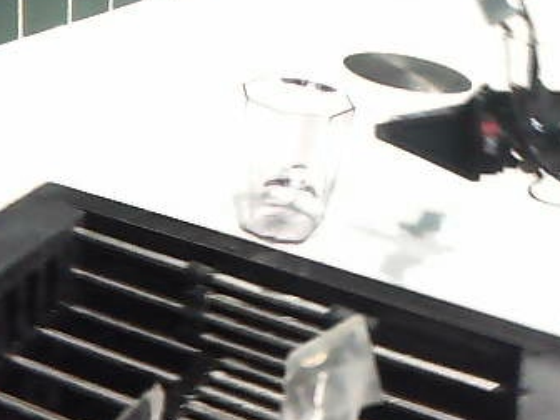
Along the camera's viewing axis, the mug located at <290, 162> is 20 in out.
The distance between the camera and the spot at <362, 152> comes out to 28 in.
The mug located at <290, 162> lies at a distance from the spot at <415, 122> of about 4 in.
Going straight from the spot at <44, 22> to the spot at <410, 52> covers 21 in.
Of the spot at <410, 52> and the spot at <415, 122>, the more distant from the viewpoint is the spot at <410, 52>.
